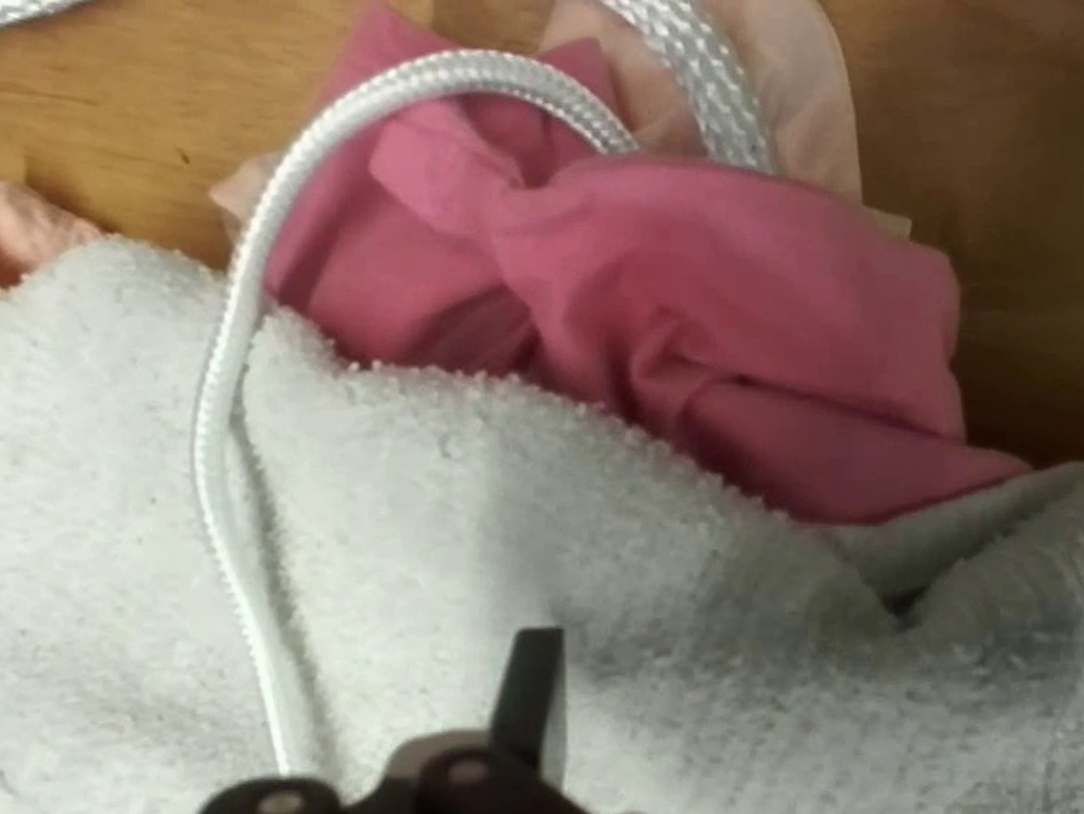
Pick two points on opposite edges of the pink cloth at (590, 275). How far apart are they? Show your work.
Actual span: about 11.6 cm
Edges: (314, 178), (960, 406)
Span in pixels = sqrt((960 - 314)^2 + (406 - 178)^2) = 685 px
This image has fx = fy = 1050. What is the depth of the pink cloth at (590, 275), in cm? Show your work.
Depth = focal length * actual span / span in pixels = 1050 * 11.6 / 685 = 17.8 cm
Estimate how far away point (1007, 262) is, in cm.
24.1
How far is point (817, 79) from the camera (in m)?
0.232
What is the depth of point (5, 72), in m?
0.256
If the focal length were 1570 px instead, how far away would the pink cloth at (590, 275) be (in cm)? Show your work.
Depth = focal length * actual span / span in pixels = 1570 * 11.6 / 685 = 26.6 cm
